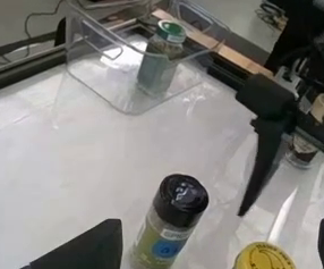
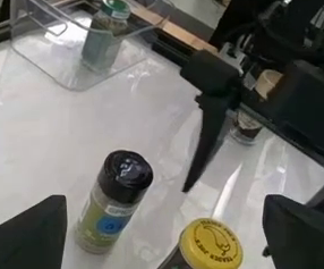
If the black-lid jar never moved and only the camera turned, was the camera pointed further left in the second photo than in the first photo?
no
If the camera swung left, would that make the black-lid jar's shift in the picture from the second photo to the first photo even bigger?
yes
